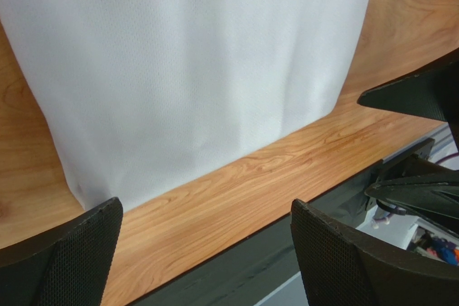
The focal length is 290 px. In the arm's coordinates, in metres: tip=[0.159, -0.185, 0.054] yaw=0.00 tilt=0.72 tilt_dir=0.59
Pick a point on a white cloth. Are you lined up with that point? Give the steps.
White cloth: at (173, 82)
Where the gripper would land if it went straight down: (168, 172)
Gap right in the picture ~ 0.005 m
Gap up in the picture ~ 0.052 m
Picture right, in the arm's axes = (cos(yaw), sin(yaw)) = (cos(0.00), sin(0.00)) = (1.000, 0.000)
Picture up, in the arm's axes = (-sin(yaw), cos(yaw)) = (0.000, 1.000)
Move = gap right * picture right + gap up * picture up = 0.005 * (1.000, 0.000) + 0.052 * (0.000, 1.000) = (0.005, 0.052) m
Goal = tip + move = (0.159, -0.185) + (0.005, 0.052) = (0.164, -0.133) m
Distance to move = sqrt(0.005**2 + 0.052**2) = 0.052 m
Lined up (within 0.02 m)? 0.052 >= 0.02, so no
